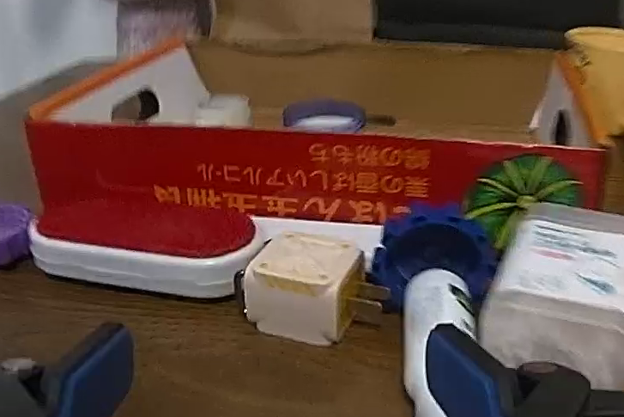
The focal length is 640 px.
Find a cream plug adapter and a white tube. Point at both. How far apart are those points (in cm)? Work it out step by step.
Cream plug adapter: at (305, 286), depth: about 26.0 cm
White tube: at (433, 302), depth: about 24.8 cm
Difference across the image: about 5.1 cm
Depth difference = 26.0 - 24.8 = 1.2 cm
Straight-line distance = sqrt(difference across the image^2 + depth difference^2) = sqrt(5.1^2 + 1.2^2) = 5.2 cm
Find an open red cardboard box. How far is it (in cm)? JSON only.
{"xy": [281, 164], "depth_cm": 32.4}
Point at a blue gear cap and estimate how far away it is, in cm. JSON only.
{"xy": [439, 247], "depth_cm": 26.6}
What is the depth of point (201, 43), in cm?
55.5
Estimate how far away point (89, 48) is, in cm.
89.4
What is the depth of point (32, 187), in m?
0.45
